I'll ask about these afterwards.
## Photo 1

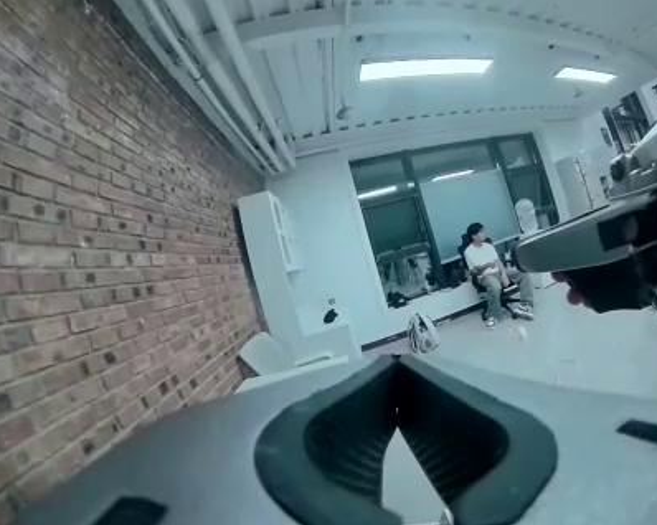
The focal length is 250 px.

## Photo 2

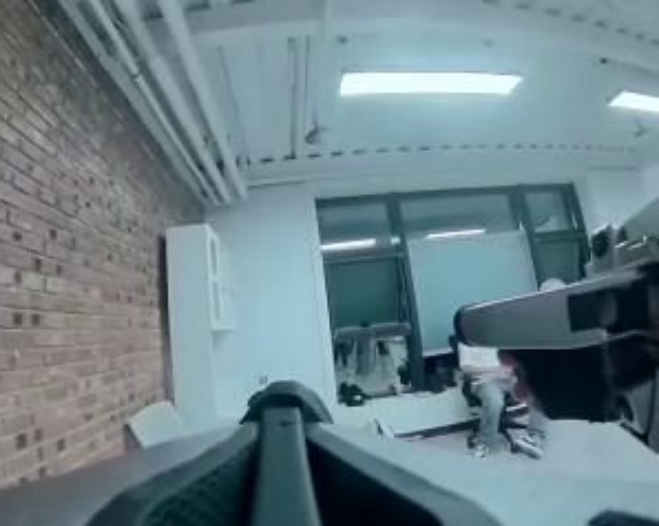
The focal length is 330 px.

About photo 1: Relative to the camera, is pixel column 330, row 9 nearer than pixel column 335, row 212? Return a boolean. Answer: True
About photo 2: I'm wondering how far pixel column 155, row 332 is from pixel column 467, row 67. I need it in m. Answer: 2.79 meters.
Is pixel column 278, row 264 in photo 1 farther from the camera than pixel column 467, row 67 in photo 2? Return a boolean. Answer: False
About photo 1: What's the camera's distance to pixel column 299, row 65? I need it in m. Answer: 1.77 meters.
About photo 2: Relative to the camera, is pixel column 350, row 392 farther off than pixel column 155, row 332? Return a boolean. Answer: True
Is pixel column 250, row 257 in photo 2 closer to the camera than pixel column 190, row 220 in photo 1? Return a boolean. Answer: False
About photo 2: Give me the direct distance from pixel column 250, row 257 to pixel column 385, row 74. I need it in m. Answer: 2.03 meters.
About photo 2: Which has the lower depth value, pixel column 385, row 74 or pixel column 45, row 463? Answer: Pixel column 45, row 463.
